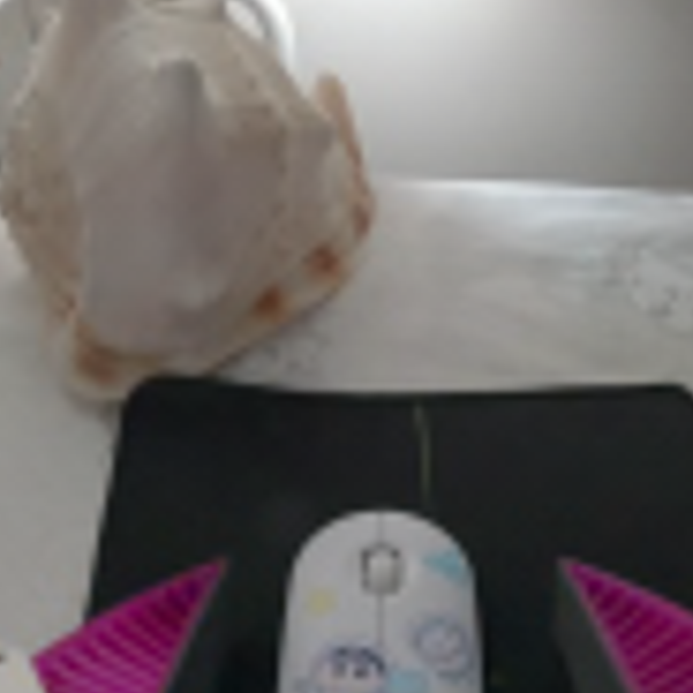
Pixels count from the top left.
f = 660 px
### Could you estimate how far the point at <192, 64> is from the camera?
A. 732 mm B. 306 mm C. 473 mm D. 198 mm
D

### What's the z-distance of the point at <478, 199> from the camera?
A. 671 mm B. 383 mm
B

### Looking at this photo, what's the depth of the point at <11, 644>?
A. 113 mm B. 197 mm C. 37 mm D. 65 mm
B

### what is distance of the point at <94, 606> to the camera
A. 210 mm B. 99 mm
A

### Camera-to-point at <184, 169> range?
A. 369 mm B. 229 mm
B

### how far away is the point at <666, 357> from the point at <478, 199>
A. 328 mm B. 153 mm
B

### Find the distance between the point at <666, 357> and the camera.
A. 134 mm B. 619 mm C. 1333 mm D. 288 mm
D

### depth from camera for the point at <546, 312>
A. 67 mm B. 31 mm C. 145 mm D. 313 mm
D

